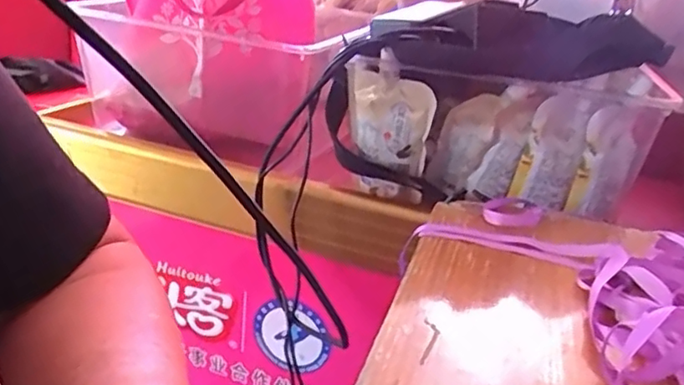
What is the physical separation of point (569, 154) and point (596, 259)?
0.167 meters

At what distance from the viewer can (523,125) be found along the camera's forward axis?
22.07 inches

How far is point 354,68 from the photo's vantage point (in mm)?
586

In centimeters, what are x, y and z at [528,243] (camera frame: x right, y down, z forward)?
(13.7, 3.7, 44.9)

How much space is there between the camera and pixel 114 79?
66.6 cm

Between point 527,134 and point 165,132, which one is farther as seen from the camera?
point 165,132

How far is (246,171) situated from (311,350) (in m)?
0.218

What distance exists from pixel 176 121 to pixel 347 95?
37.7 cm

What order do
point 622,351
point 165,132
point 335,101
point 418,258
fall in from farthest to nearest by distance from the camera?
point 165,132
point 335,101
point 418,258
point 622,351

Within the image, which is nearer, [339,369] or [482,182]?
[482,182]

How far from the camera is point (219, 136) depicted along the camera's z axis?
664mm

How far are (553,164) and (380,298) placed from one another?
0.201 m

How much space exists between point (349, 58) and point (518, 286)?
266mm

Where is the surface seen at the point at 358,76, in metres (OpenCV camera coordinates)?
(0.016, -0.112, 0.589)

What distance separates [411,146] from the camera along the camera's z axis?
1.892ft

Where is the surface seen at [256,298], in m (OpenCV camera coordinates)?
(-0.093, 0.115, 0.661)

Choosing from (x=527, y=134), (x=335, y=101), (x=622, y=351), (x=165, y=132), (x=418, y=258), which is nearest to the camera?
(x=622, y=351)

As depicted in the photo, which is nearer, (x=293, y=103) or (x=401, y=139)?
(x=401, y=139)

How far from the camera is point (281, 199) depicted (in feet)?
1.874

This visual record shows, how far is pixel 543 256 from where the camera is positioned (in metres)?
0.439

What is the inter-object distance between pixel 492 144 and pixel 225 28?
29.5 cm

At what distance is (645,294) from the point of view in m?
0.359

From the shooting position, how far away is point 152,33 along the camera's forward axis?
2.145 ft
